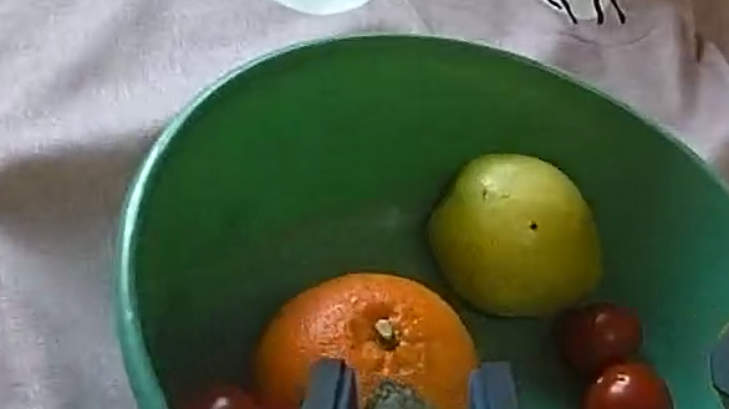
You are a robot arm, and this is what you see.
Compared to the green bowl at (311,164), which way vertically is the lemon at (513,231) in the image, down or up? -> Down
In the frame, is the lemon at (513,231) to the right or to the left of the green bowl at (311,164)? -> Right
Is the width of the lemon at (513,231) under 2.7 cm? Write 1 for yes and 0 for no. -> 0
